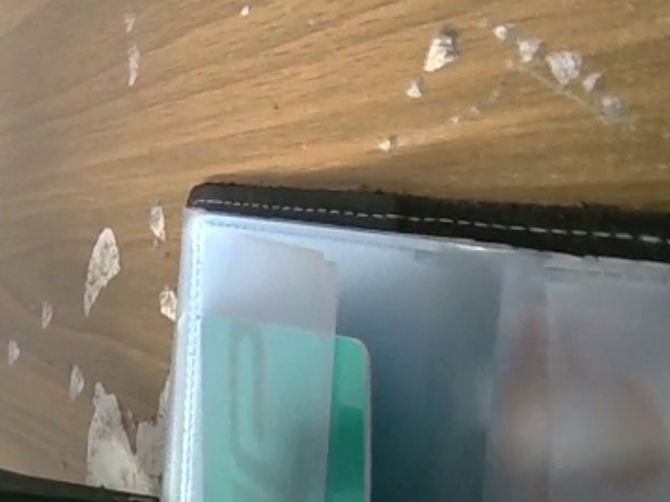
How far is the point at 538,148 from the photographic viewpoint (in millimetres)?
96

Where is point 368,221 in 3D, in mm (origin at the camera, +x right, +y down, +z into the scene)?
(5, -4, 108)

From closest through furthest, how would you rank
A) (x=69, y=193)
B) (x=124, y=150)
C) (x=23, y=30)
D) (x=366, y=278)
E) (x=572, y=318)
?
(x=572, y=318), (x=366, y=278), (x=124, y=150), (x=69, y=193), (x=23, y=30)

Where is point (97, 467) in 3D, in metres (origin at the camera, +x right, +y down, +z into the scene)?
(-0.064, 0.058, 0.188)

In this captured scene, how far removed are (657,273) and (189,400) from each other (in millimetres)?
82

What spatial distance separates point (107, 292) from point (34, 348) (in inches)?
2.19

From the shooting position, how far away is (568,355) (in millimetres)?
83

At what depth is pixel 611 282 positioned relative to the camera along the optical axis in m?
0.080

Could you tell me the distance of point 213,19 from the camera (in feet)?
0.487

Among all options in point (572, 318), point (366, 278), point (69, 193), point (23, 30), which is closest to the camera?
point (572, 318)

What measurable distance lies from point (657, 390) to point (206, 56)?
0.359 ft

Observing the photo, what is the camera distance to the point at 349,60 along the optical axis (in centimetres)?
12.0

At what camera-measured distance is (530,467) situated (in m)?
0.085

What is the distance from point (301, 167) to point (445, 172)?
0.103ft

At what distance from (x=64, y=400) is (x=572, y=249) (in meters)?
0.165

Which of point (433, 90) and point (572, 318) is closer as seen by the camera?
point (572, 318)

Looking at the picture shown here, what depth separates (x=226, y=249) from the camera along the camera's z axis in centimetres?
12.1

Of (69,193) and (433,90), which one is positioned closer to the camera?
(433,90)

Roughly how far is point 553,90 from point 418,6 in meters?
0.027

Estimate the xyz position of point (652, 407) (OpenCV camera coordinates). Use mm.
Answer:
(32, 16, 76)

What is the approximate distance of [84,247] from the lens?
19.3cm

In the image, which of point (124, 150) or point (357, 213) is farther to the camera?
point (124, 150)

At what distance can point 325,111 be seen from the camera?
124 millimetres
